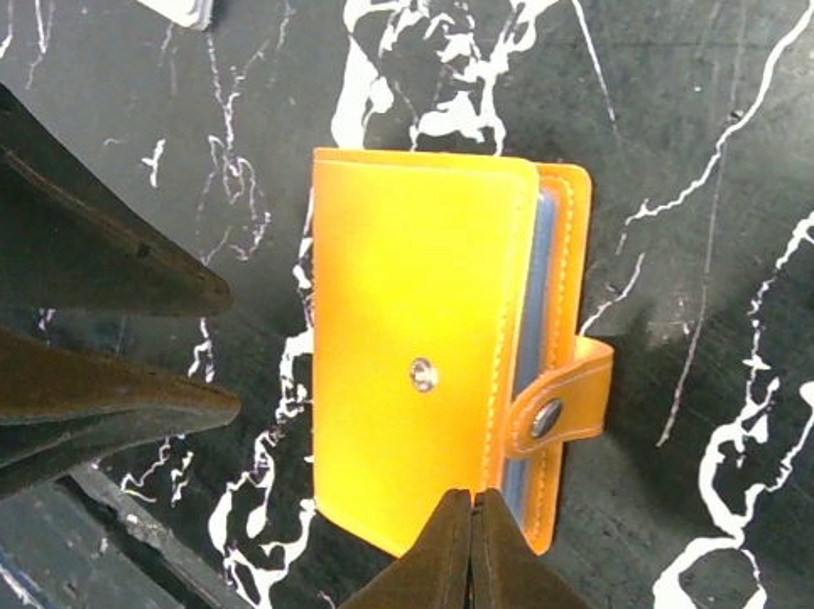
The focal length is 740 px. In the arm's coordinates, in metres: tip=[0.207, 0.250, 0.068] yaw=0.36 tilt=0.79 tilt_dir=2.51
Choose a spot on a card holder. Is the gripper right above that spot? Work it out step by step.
Card holder: pixel (456, 371)
Where the gripper would land: (537, 458)
Offset right in the picture ≈ -0.018 m
Offset up in the picture ≈ 0.022 m
Picture right, in the arm's axes = (cos(yaw), sin(yaw)) = (cos(0.36), sin(0.36)) = (0.936, 0.352)
Picture up, in the arm's axes = (-sin(yaw), cos(yaw)) = (-0.352, 0.936)
Move = offset right × picture right + offset up × picture up = -0.018 × (0.936, 0.352) + 0.022 × (-0.352, 0.936) = (-0.025, 0.014) m
Target = tip + move = (0.207, 0.250) + (-0.025, 0.014) = (0.182, 0.264) m
Distance to move = √((-0.025)² + 0.014²) = 0.029 m
Lined up (within 0.02 m)? 0.029 ≥ 0.02, so no
